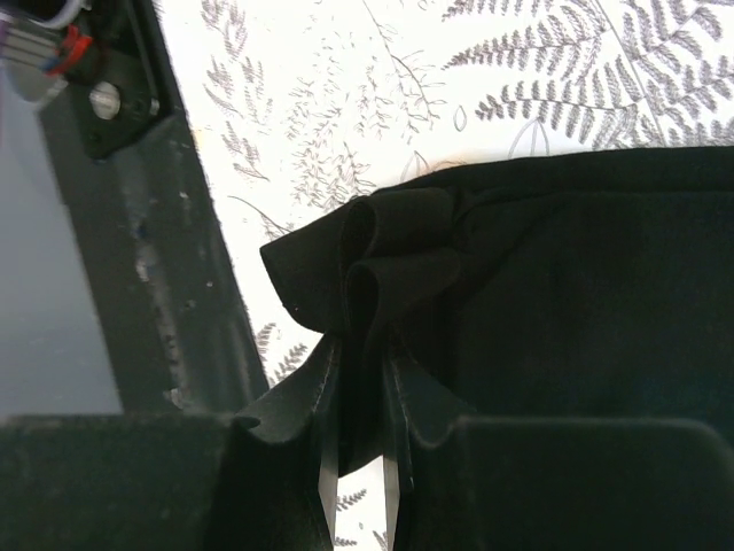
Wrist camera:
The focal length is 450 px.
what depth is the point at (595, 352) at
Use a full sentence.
The distance from the camera to the point at (595, 352) is 0.146m.
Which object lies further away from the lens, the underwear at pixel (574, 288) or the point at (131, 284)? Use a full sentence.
Comparing the point at (131, 284) and the underwear at pixel (574, 288), the more distant object is the point at (131, 284).
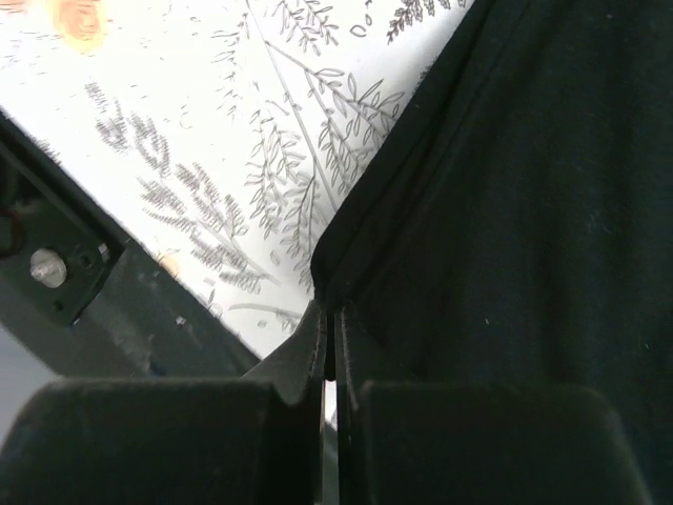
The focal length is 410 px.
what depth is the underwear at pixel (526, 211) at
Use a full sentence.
The distance from the camera to the underwear at pixel (526, 211) is 0.133m.
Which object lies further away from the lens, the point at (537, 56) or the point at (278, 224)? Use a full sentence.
Comparing the point at (278, 224) and the point at (537, 56), the more distant object is the point at (278, 224).
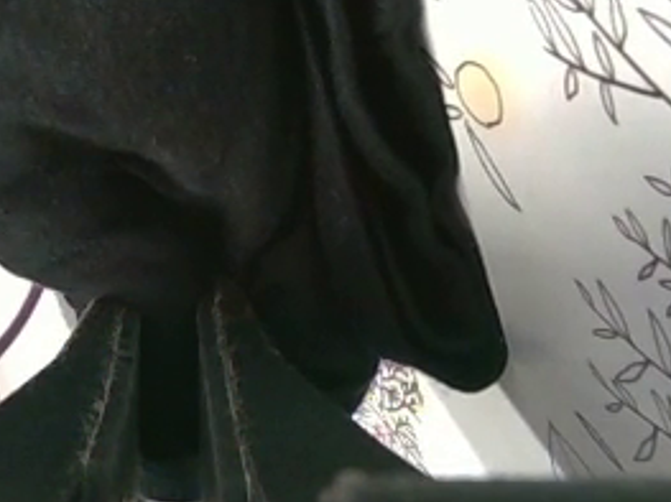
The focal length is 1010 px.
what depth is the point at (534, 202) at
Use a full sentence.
The distance from the camera to the point at (534, 202) is 0.115m.
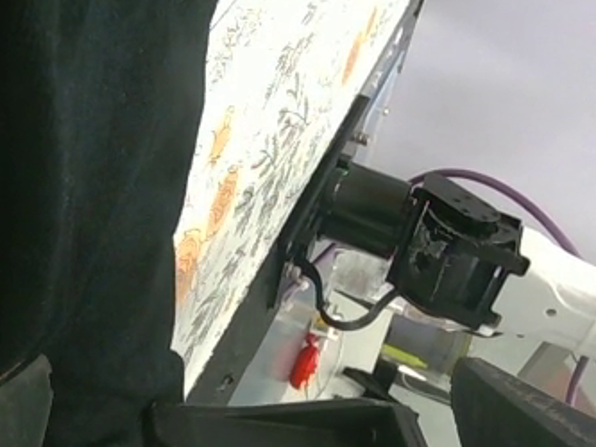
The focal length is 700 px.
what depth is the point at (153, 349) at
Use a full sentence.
The distance from the camera to the point at (153, 349) is 0.171m.
